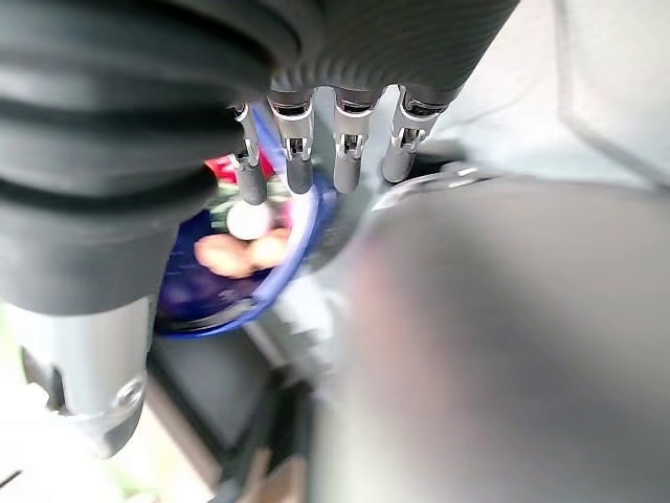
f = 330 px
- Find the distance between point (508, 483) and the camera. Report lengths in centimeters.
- 9.6 centimetres
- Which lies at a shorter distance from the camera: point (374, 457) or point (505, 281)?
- point (374, 457)
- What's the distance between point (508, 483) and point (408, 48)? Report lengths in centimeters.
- 11.7 centimetres
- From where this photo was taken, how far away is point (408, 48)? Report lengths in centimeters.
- 7.5 centimetres
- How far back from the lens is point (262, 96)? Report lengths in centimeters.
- 6.4 centimetres
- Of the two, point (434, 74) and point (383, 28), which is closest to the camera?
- point (383, 28)
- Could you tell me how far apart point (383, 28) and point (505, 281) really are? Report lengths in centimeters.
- 13.5 centimetres
